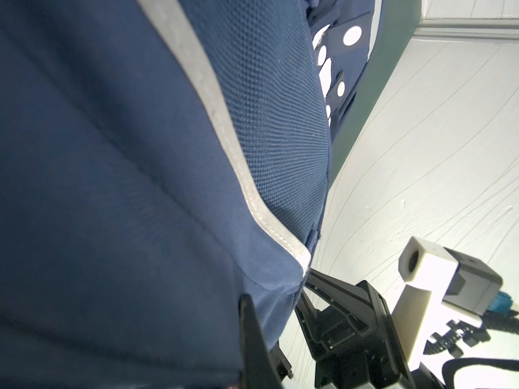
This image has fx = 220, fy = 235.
<question>Before grasping the grey reflective strip at (175,33), what lateral and vertical alignment move is needed? Answer in metres. No need to be exact. Leave out the unit. Use signs: + is right and up.</question>
<answer>[-0.01, +0.09]</answer>
<question>From this vantage point, how far off is the grey reflective strip at (175,33)? Answer in metres. No need to be exact. Leave out the unit.</question>
<answer>0.05</answer>
